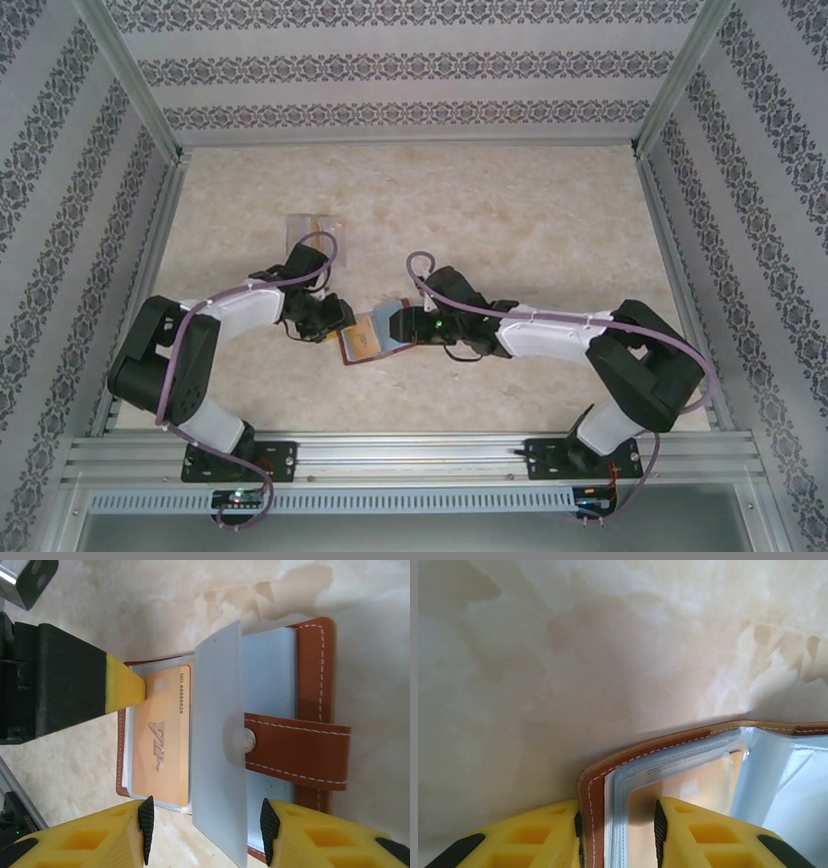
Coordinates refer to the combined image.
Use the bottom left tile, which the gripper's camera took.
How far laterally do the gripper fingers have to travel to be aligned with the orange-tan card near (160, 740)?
3.0 cm to the left
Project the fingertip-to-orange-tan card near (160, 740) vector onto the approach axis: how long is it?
7.5 cm
